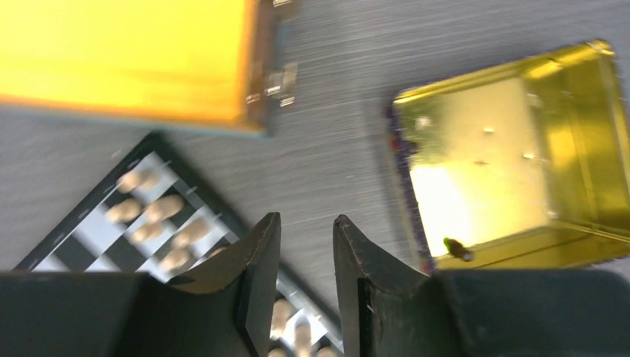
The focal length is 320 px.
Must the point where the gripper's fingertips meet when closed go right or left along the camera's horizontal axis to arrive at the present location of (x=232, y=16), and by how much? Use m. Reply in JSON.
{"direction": "left", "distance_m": 0.032}

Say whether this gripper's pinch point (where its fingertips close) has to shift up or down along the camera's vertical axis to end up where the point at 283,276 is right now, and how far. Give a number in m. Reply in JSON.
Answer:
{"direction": "down", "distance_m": 0.065}

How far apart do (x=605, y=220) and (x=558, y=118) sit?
0.312 ft

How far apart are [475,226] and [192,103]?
0.874 feet

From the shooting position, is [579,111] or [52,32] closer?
[52,32]

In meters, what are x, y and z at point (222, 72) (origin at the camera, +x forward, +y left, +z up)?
(0.144, 0.040, 0.050)

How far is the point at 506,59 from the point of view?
0.290 metres

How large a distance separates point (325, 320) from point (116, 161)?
9.40 inches

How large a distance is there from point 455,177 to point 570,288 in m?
0.281

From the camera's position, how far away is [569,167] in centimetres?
28.9

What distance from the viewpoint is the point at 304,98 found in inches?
11.44

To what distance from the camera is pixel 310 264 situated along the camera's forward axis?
0.299 m

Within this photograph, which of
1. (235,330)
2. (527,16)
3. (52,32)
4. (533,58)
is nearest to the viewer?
(235,330)

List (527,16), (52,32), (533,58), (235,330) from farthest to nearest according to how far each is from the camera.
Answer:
1. (527,16)
2. (533,58)
3. (52,32)
4. (235,330)

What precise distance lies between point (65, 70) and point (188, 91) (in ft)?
0.182

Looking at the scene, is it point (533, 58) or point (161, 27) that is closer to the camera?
point (161, 27)

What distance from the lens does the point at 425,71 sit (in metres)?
0.290

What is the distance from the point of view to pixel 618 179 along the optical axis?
25.6cm

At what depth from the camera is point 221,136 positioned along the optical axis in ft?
0.956

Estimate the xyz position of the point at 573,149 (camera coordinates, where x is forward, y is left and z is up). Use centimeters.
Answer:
(28.2, -23.4, 2.9)

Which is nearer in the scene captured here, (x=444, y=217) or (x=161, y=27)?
(x=161, y=27)

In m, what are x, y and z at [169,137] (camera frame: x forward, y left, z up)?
(0.289, 0.127, 0.040)

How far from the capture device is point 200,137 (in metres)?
0.291

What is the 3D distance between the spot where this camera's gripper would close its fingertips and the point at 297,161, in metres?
0.150

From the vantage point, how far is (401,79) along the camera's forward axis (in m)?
0.290

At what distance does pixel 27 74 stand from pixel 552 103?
14.76 inches

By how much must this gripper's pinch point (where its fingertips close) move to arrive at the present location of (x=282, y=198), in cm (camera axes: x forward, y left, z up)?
(14.6, 2.3, 0.4)
